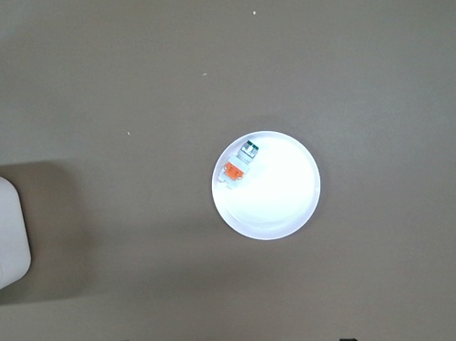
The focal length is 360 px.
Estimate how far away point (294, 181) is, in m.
0.611
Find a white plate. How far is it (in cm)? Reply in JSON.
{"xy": [275, 198], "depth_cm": 61.8}
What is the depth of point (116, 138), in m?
0.622
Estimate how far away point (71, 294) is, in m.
0.665
